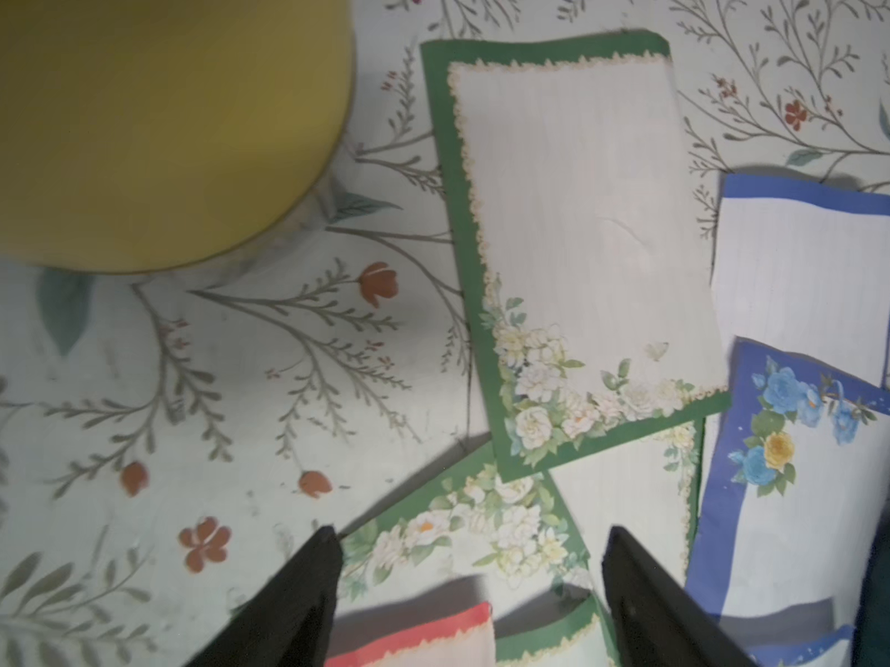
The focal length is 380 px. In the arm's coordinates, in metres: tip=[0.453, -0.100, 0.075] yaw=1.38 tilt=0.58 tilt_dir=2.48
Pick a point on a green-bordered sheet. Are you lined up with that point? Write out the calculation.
Green-bordered sheet: at (583, 248)
Going straight down, the gripper lands at: (430, 475)
Error right in the picture: about 0.068 m
Error up in the picture: about 0.089 m
Picture right, in the arm's axes = (cos(yaw), sin(yaw)) = (cos(1.38), sin(1.38)) = (0.190, 0.982)
Picture up, in the arm's axes = (-sin(yaw), cos(yaw)) = (-0.982, 0.190)
Move = error right * picture right + error up * picture up = 0.068 * (0.190, 0.982) + 0.089 * (-0.982, 0.190) = (-0.074, 0.084) m
Target = tip + move = (0.453, -0.100) + (-0.074, 0.084) = (0.379, -0.016) m
Distance to move = sqrt((-0.074)^2 + 0.084^2) = 0.112 m
Lined up (within 0.02 m)? 0.112 >= 0.02, so no
